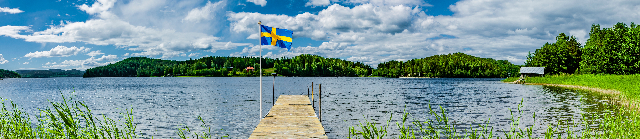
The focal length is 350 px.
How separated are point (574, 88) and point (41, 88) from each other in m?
83.8

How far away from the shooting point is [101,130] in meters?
6.15

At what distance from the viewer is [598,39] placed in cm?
6581

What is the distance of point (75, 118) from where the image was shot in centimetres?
1389

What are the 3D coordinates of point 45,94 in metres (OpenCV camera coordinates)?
(-32.67, 2.99, 43.83)

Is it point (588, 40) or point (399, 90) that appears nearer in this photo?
point (399, 90)

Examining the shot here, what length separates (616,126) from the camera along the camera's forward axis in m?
8.30

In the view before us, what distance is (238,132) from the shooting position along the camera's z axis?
1396 centimetres

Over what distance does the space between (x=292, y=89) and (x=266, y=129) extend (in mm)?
45377

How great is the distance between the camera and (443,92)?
1588 inches

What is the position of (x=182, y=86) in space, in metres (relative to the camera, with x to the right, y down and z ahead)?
(-25.15, 3.13, 65.89)

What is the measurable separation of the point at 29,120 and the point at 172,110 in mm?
14554

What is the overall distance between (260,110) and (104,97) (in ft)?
79.8

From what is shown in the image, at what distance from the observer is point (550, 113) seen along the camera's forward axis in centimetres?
1707

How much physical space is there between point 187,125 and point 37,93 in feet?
135

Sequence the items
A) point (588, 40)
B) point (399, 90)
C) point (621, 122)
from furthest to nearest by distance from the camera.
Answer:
point (588, 40)
point (399, 90)
point (621, 122)

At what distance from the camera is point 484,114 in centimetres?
1737

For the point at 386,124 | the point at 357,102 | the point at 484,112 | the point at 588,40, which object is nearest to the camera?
the point at 386,124

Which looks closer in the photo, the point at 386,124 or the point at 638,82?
the point at 386,124

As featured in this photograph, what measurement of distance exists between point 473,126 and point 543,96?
20.6m

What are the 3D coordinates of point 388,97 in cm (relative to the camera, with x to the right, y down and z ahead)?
(648, 265, 3187)

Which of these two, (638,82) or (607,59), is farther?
(607,59)

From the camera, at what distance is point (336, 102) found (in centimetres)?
2706
